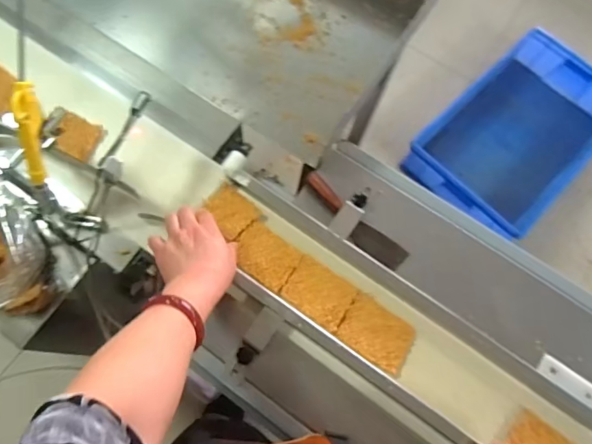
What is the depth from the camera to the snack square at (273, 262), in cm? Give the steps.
Opposite edges: (240, 235), (292, 273)
Physical span parallel to the image plane ~ 9.0 cm
Apparent span = sqrt((292 - 240)**2 + (273 - 235)**2) = 64 px
Focal length ~ 490 px
Depth = focal length * physical span / apparent span = 490 * 9.0 / 64 = 68.9 cm
